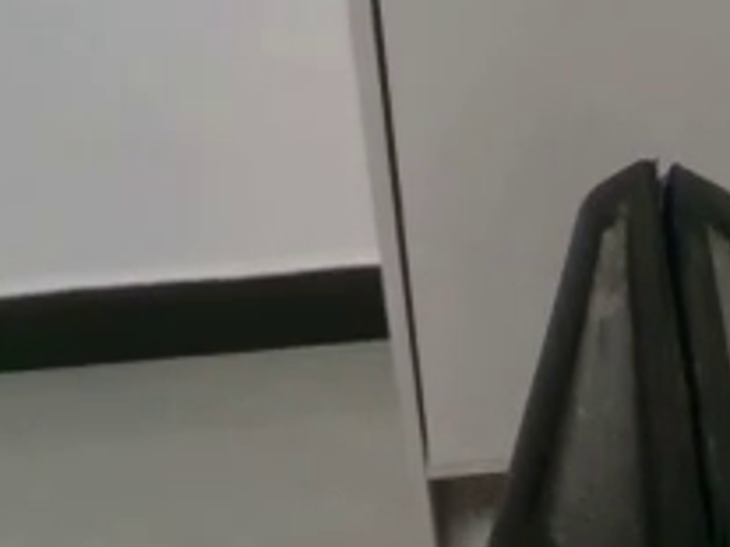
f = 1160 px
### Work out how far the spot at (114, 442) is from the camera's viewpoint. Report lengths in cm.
88.1

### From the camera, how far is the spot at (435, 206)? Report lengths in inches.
20.8

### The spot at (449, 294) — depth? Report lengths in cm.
55.9

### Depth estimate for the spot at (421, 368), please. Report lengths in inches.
23.1

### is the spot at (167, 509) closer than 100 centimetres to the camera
yes

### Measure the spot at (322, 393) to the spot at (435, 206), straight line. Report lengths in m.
0.388

